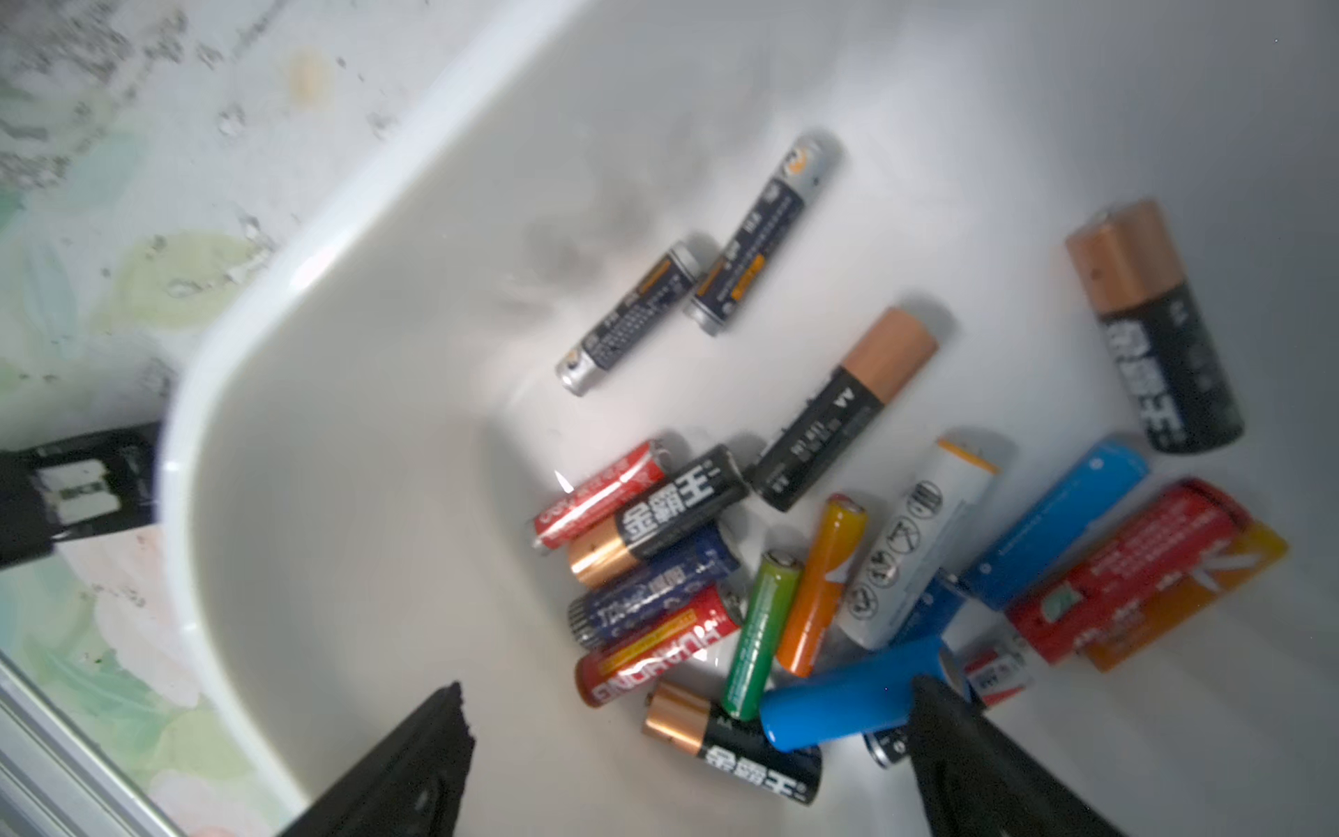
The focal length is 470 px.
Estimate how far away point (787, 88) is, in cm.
10.4
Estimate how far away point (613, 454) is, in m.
0.127
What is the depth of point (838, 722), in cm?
12.0
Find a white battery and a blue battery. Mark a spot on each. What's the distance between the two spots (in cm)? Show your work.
White battery: pixel (909, 553), depth ≈ 11.7 cm
Blue battery: pixel (1109, 472), depth ≈ 10.6 cm
Gap across the image ≈ 4.4 cm
Depth gap = 11.7 - 10.6 = 1.1 cm
Distance = √(gap across the image² + depth gap²) = √(4.4² + 1.1²) = 4.5 cm
